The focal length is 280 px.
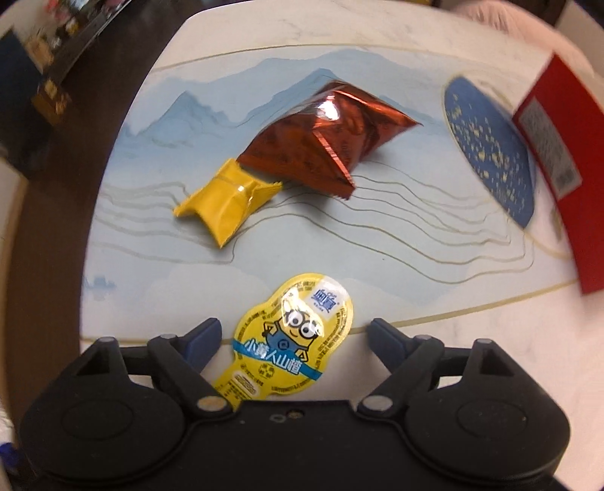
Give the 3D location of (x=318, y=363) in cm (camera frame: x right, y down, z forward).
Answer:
(1.3, 5.9, 15.0)

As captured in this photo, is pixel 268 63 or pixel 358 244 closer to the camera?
pixel 358 244

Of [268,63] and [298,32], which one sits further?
[298,32]

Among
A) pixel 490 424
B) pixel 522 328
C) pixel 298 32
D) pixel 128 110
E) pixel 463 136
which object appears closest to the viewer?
pixel 490 424

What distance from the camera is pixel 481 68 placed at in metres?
0.242

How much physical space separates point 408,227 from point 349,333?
0.262ft

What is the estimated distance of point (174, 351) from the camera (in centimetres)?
8.0

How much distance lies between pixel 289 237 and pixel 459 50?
1.176 feet

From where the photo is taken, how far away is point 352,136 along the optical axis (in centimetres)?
15.3

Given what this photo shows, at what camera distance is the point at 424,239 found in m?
0.174

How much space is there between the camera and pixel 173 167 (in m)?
0.195

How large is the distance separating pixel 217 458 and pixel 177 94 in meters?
0.286

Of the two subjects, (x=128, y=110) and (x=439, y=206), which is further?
(x=128, y=110)

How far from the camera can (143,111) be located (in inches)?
8.64

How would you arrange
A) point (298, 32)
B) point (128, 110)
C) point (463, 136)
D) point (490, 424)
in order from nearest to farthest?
1. point (490, 424)
2. point (463, 136)
3. point (128, 110)
4. point (298, 32)

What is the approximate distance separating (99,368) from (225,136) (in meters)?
0.187

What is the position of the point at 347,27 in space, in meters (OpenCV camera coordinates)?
(0.064, -0.287, 0.259)

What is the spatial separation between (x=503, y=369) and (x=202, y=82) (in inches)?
12.08

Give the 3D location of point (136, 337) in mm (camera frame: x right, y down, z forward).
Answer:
(-104, 52, 157)

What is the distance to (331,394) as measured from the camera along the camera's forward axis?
147 mm

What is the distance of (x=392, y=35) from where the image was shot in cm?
25.5

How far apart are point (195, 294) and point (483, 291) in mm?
191

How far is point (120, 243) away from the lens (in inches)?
6.99
